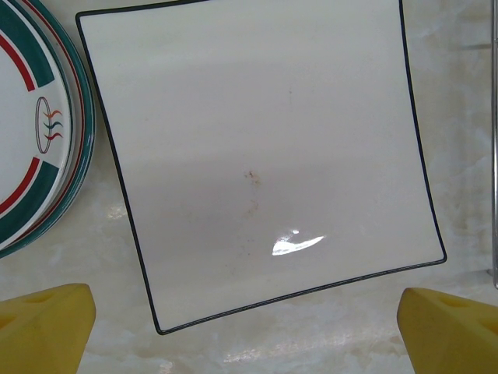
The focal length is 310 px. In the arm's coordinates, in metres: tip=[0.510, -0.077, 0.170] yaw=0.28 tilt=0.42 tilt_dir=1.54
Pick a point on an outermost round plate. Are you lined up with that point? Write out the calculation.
Outermost round plate: at (42, 19)
Spot straight below the gripper: (220, 224)
Error right in the image ≈ -0.111 m
Error up in the image ≈ 0.132 m
Image right, in the arm's axes = (cos(yaw), sin(yaw)) = (cos(0.28), sin(0.28)) = (0.961, 0.276)
Image up, in the arm's axes = (-sin(yaw), cos(yaw)) = (-0.276, 0.961)
Move = error right × image right + error up × image up = -0.111 × (0.961, 0.276) + 0.132 × (-0.276, 0.961) = (-0.143, 0.096) m
Goal = tip + move = (0.510, -0.077) + (-0.143, 0.096) = (0.367, 0.019) m
Distance to move = √((-0.143)² + 0.096²) = 0.172 m
Lined up (within 0.02 m)? 0.172 ≥ 0.02, so no
